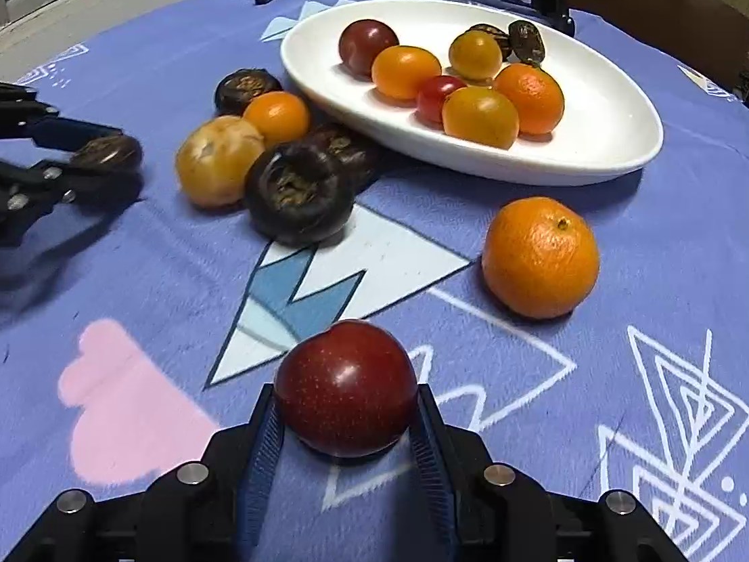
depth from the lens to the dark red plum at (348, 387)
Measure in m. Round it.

0.10 metres

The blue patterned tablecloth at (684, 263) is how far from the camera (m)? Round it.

0.17 metres

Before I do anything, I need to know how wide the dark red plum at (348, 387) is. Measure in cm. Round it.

4 centimetres

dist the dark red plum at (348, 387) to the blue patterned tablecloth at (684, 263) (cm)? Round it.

20 centimetres

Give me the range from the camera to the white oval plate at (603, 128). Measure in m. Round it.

0.22 metres

